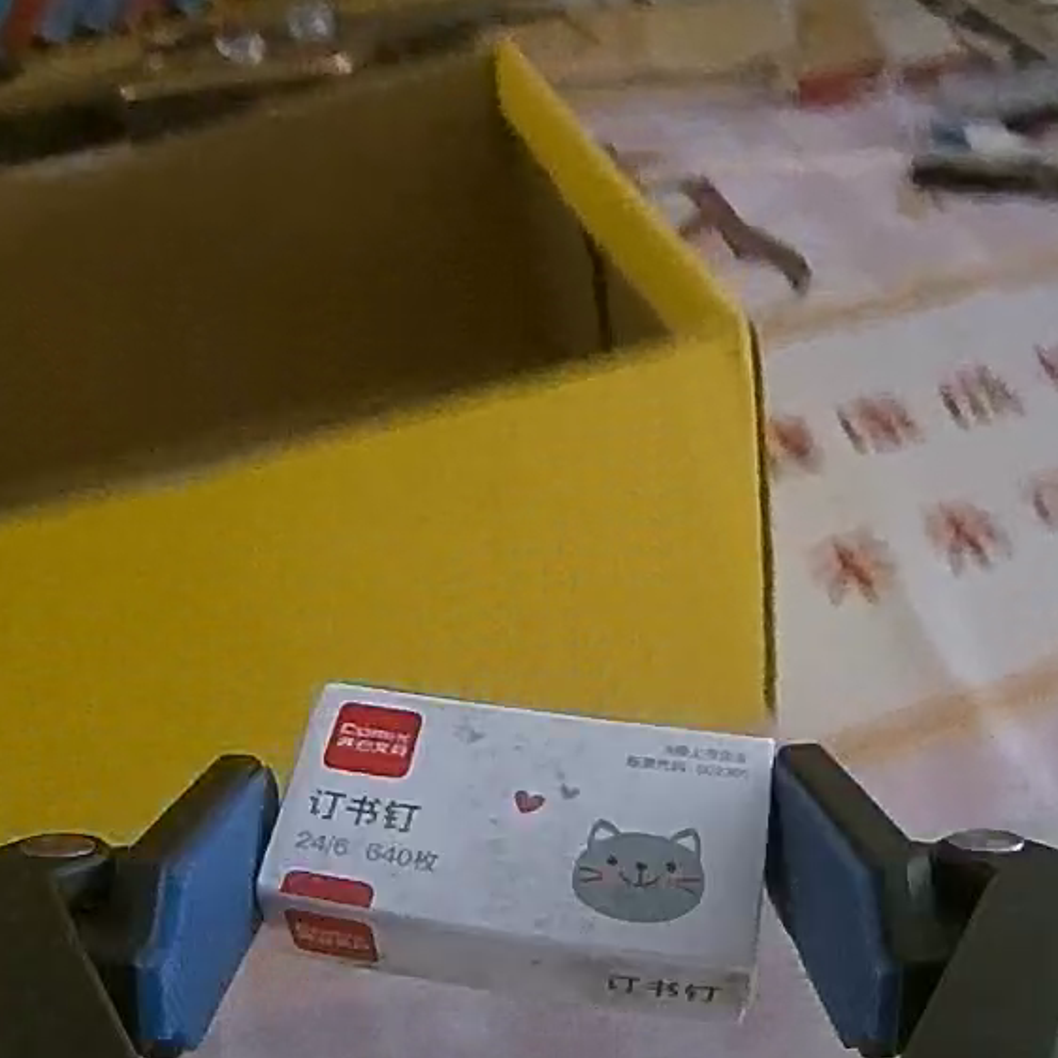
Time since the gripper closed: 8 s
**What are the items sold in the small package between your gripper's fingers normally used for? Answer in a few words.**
Fastening sheets of paper together

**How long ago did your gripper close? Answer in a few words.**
8 seconds ago

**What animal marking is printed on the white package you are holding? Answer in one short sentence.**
It has a grey cartoon cat face printed on it.

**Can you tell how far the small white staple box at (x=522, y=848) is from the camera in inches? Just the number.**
5.0

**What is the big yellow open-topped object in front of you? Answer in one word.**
Box

